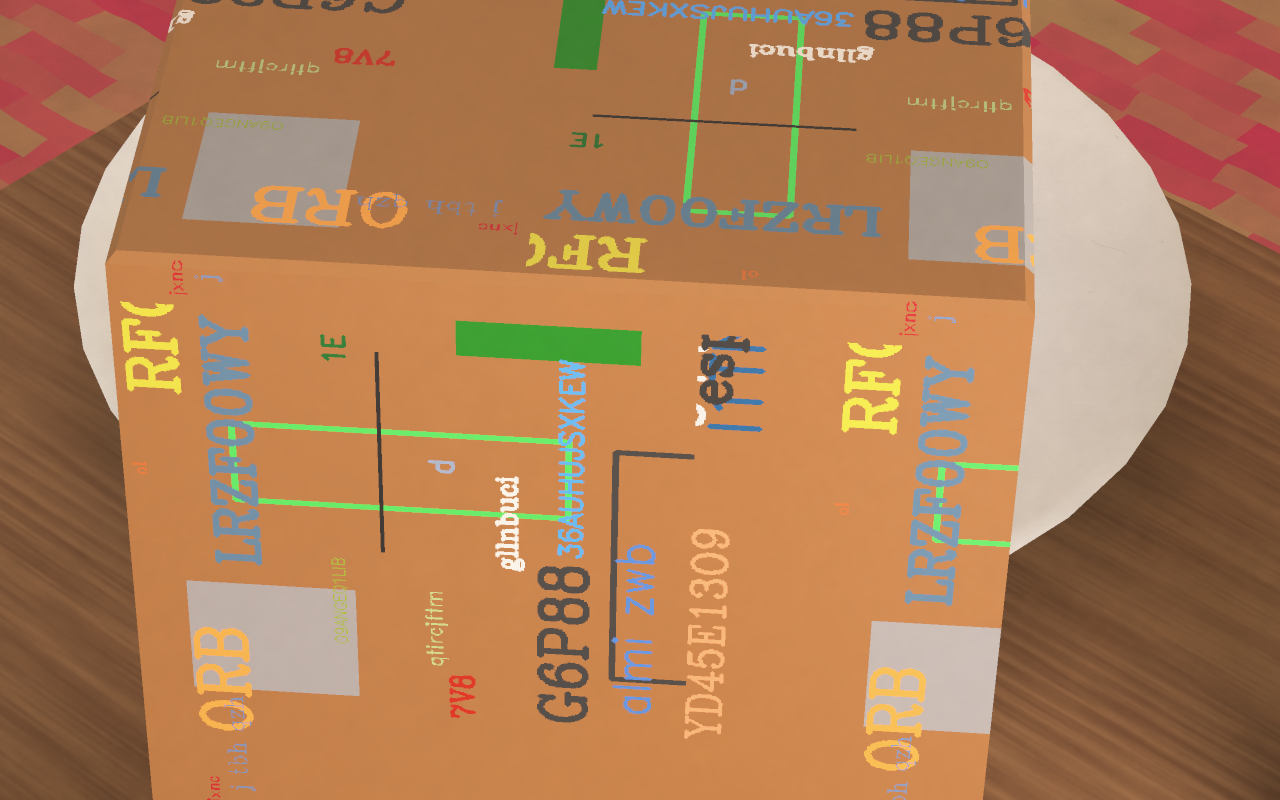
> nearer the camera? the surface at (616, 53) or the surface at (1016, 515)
That would be the surface at (616, 53).
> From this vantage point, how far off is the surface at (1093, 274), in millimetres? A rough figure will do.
Estimated at 669mm.
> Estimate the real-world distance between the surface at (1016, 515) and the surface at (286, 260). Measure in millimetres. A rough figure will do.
Roughly 321mm in a straight line.
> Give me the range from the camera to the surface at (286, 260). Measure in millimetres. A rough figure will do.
I'd say 310mm.
